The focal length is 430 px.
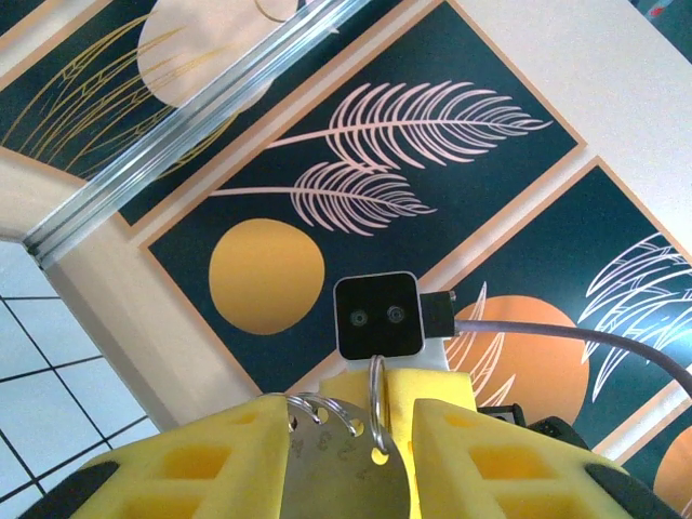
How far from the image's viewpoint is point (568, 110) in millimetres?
648

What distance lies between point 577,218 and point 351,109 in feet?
1.251

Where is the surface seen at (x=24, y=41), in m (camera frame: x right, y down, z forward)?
(-0.303, -0.209, 0.402)

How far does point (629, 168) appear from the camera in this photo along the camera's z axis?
0.639 m

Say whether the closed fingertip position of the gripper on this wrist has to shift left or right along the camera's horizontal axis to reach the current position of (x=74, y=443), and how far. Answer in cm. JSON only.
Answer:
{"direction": "left", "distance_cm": 27.3}

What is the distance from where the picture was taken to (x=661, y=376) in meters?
0.620

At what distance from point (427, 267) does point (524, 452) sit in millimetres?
584

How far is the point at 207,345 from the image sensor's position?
653 millimetres

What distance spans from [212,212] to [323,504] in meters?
0.612

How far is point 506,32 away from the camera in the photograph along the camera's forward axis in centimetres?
66.0

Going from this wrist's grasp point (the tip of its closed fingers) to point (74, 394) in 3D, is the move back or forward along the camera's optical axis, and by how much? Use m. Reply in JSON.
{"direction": "forward", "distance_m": 0.380}

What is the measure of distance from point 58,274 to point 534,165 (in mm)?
752

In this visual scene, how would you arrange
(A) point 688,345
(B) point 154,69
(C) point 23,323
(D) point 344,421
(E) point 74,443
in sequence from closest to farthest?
(D) point 344,421
(E) point 74,443
(C) point 23,323
(B) point 154,69
(A) point 688,345

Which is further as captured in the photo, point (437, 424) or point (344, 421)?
point (344, 421)

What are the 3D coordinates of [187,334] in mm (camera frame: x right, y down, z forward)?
(-240, 112, 655)

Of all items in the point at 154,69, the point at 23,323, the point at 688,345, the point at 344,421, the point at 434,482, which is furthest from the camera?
the point at 688,345

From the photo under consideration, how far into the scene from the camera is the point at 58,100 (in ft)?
1.579

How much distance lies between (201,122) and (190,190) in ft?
0.348

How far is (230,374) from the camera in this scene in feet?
2.126

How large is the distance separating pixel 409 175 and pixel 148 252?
0.422 meters

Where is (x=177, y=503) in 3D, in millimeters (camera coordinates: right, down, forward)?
(-23, 34, 59)

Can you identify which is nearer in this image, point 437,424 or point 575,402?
point 437,424

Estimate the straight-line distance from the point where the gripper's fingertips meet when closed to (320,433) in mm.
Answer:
20

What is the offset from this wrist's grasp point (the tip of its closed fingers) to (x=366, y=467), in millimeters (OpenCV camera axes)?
(4, 17, 11)

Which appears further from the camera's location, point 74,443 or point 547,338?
point 547,338

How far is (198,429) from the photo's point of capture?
0.245ft

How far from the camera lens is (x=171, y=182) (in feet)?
2.202
